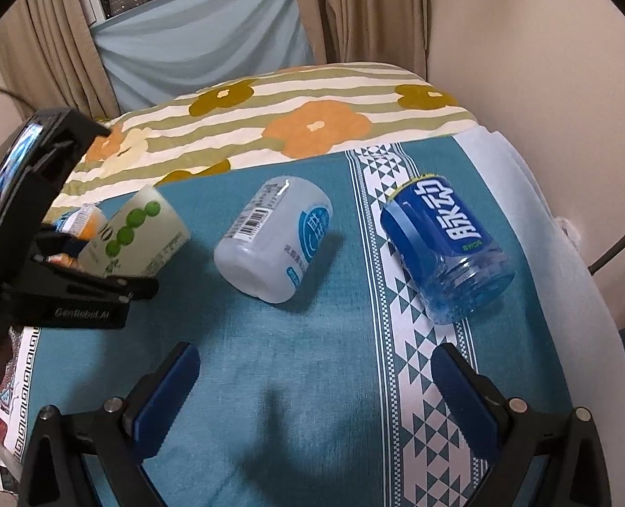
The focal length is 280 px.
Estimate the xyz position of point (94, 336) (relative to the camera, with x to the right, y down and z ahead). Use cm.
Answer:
(-21.6, 7.8, 20.0)

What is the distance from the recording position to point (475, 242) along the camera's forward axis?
140 millimetres

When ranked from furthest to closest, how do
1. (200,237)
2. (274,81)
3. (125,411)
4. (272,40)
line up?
(272,40), (274,81), (200,237), (125,411)

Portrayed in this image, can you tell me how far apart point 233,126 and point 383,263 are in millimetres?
719

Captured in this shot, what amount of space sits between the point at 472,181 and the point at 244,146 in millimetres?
584

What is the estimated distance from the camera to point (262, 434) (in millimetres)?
147

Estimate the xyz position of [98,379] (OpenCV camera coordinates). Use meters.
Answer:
(-0.194, 0.111, 0.174)

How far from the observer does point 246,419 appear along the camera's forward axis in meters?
0.153

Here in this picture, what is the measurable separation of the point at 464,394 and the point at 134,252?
8.19 inches

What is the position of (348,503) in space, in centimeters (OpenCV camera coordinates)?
(2.2, 15.0, 11.4)

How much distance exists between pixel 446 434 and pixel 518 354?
79mm

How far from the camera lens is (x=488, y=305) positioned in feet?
0.577

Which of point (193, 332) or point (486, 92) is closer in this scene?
point (193, 332)

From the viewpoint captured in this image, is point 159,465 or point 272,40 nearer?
point 159,465

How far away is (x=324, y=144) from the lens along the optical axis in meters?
0.630

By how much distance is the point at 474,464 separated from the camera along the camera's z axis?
0.114m

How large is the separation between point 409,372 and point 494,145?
0.863ft

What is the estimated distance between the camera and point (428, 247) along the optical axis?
0.153 meters

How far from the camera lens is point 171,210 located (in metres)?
0.184

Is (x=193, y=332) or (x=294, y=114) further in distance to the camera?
(x=294, y=114)

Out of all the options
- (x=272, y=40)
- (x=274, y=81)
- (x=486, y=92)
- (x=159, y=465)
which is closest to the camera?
(x=159, y=465)

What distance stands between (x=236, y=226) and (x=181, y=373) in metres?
0.104

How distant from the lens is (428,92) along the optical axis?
74.3 cm
